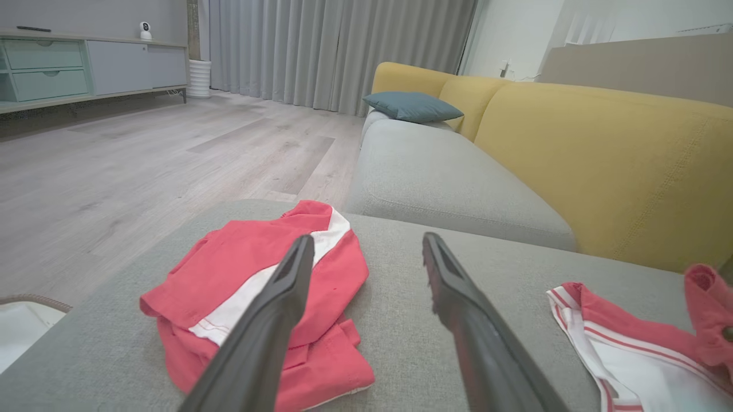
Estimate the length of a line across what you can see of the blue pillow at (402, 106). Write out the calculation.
Physical size ≈ 53.7 cm
Edges: (371, 105), (457, 108)
Apparent size = sqrt((457 - 371)^2 + (108 - 105)^2) = 86 px
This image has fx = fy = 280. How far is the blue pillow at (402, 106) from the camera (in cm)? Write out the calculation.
Depth = focal length * physical size / apparent size = 280 * 53.7 / 86 = 174.8 cm
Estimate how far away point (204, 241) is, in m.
0.30
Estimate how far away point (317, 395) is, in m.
0.19
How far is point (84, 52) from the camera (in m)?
1.54
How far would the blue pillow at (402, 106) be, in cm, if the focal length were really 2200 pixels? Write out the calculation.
Depth = focal length * physical size / apparent size = 2200 * 53.7 / 86 = 1373.7 cm
